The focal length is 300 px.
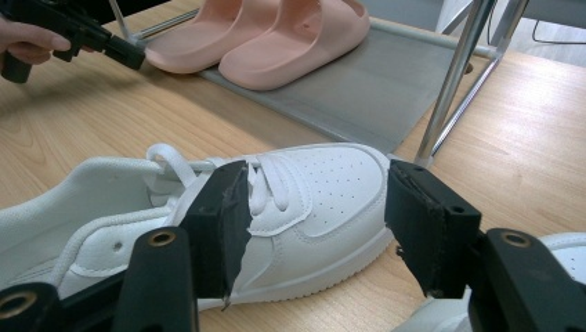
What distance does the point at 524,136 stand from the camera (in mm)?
295

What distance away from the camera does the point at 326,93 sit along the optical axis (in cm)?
35.5

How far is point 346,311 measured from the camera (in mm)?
193

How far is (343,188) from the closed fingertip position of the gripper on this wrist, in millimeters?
78

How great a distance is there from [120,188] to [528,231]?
0.286 meters

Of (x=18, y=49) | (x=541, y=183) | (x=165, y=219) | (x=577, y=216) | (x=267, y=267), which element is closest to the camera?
(x=165, y=219)

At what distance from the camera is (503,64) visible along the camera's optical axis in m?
0.384

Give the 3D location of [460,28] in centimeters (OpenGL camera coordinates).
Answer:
(106.4, 86.7, -188.4)

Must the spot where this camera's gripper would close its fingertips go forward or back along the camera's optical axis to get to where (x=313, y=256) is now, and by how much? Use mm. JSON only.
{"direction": "forward", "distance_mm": 61}

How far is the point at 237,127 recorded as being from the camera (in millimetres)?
323

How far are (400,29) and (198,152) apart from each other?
35.2 cm

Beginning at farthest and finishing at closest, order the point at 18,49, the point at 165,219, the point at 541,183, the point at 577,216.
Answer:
the point at 18,49, the point at 541,183, the point at 577,216, the point at 165,219

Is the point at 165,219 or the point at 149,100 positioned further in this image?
the point at 149,100

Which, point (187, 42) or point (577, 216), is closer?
point (577, 216)

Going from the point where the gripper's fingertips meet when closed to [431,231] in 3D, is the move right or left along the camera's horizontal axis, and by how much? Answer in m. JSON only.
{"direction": "right", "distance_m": 0.026}

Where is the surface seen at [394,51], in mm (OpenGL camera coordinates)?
(141, 157, -413)

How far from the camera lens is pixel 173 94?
373mm

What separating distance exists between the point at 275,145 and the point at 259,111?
2.42 inches

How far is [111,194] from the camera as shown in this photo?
0.570 feet

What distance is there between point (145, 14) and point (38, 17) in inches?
11.05

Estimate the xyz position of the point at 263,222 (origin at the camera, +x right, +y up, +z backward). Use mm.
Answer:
(-15, -30, -158)

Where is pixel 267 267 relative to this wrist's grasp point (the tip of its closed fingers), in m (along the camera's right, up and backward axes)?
(-0.023, -0.050, -0.053)

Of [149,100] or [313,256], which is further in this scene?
[149,100]

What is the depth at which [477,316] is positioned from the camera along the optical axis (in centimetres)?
6.7

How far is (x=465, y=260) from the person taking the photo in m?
0.072

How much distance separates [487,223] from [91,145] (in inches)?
14.90

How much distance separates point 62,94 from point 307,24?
34.7cm
